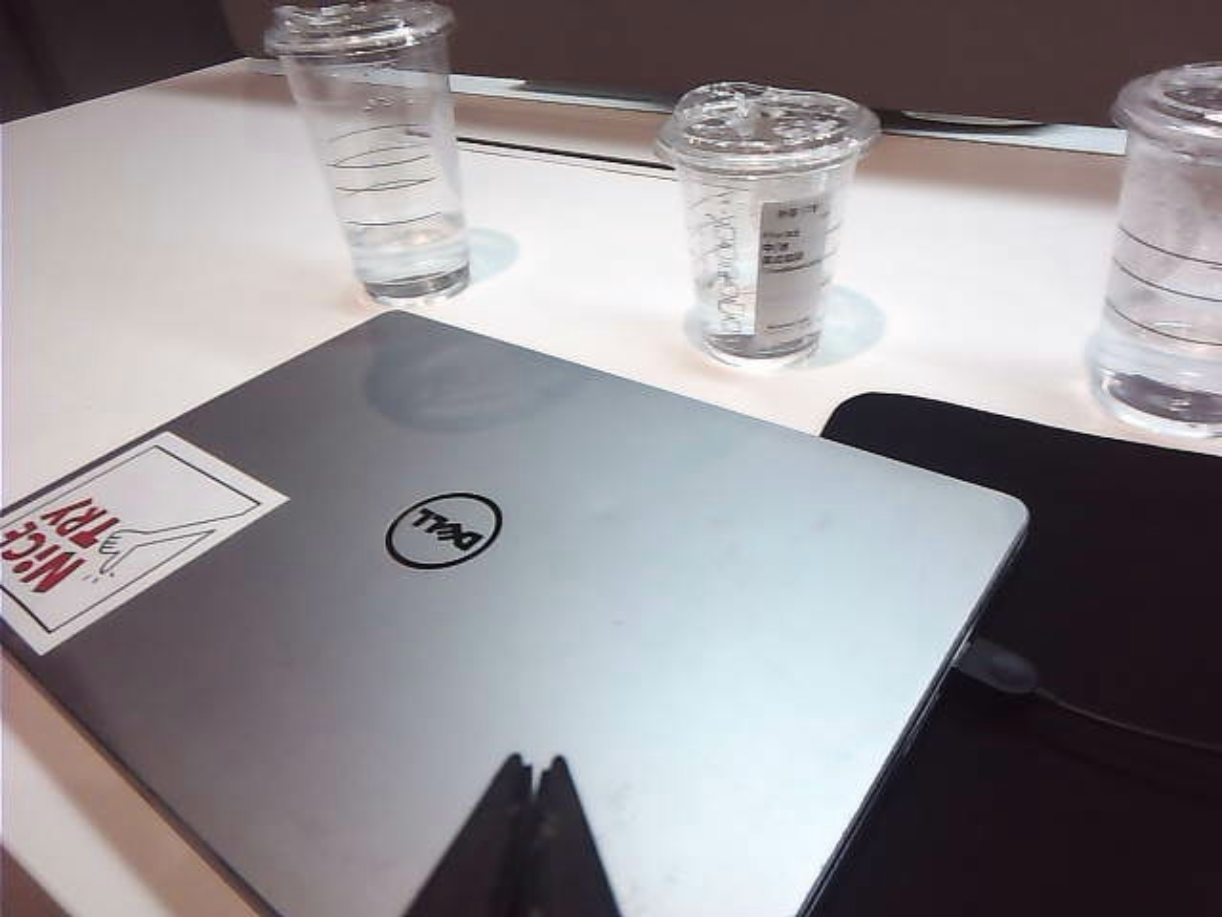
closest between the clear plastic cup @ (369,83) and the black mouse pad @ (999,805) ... black mouse pad
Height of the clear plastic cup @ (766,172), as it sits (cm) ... 11.0
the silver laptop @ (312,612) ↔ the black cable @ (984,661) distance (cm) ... 19.9
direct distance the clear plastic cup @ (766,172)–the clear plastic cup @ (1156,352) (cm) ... 16.7
